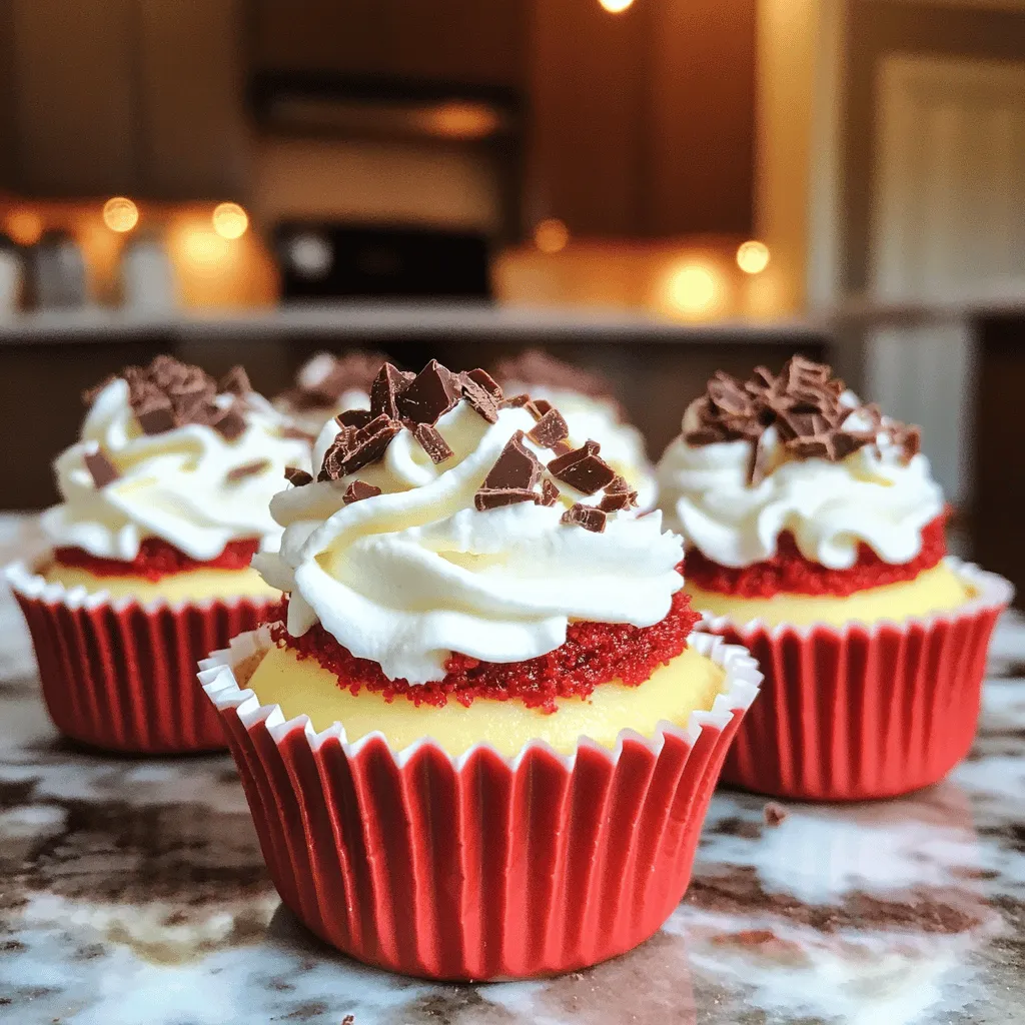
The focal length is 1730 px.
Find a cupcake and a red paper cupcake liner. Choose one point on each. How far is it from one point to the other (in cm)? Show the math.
Cupcake: at (476, 690), depth ~ 21.3 cm
Red paper cupcake liner: at (478, 830), depth ~ 21.1 cm
Gap across the image ~ 1.7 cm
Depth gap = 21.3 - 21.1 = 0.2 cm
Straight-line distance = sqrt(gap across the image**2 + depth gap**2) = sqrt(1.7**2 + 0.2**2) = 1.7 cm
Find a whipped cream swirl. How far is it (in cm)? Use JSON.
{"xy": [459, 559], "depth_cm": 21.6}
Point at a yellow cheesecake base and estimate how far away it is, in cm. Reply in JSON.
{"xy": [485, 714], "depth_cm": 21.3}
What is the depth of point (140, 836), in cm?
25.3
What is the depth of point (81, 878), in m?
0.238
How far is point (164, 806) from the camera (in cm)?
26.6
